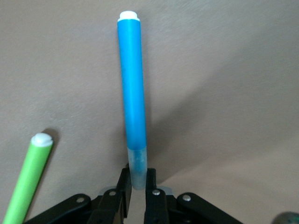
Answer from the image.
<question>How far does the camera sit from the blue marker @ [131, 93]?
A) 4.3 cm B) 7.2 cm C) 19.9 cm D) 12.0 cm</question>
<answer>D)</answer>
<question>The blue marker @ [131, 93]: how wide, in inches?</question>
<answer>0.6 in</answer>
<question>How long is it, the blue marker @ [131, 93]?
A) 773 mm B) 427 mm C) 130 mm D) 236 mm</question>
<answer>C)</answer>
